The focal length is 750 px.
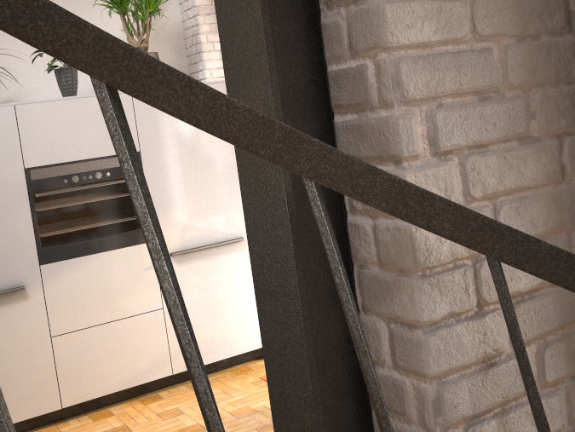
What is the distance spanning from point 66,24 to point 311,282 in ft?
1.81

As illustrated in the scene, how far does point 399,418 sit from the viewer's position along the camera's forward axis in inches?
42.1

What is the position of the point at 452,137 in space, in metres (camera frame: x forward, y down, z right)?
(1.00, -0.10, 0.22)

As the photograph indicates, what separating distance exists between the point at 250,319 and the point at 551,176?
14.3 ft

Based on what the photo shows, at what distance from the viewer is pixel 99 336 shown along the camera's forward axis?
480cm

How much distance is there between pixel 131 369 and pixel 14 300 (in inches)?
34.9

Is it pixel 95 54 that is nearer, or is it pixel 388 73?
pixel 95 54

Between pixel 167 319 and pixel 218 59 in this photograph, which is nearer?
pixel 167 319

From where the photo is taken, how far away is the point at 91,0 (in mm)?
5431

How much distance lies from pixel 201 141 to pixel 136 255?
0.87m

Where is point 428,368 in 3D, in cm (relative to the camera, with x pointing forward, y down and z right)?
(99, 20, 18)

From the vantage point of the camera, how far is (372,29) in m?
0.95

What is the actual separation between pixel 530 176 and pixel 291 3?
416 millimetres

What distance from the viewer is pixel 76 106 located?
4.64 m

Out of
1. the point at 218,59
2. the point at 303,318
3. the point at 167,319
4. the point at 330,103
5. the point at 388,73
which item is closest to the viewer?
the point at 388,73

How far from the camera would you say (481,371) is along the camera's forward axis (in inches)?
41.1

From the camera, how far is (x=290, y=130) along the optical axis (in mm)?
797

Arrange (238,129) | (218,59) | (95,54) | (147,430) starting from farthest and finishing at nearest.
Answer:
(218,59)
(147,430)
(238,129)
(95,54)

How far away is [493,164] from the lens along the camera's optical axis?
1.04m

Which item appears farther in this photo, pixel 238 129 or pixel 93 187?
pixel 93 187

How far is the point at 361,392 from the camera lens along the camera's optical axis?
1.14 m

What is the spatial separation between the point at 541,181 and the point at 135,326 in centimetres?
414

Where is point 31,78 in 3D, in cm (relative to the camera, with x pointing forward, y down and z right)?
(525, -97, -181)
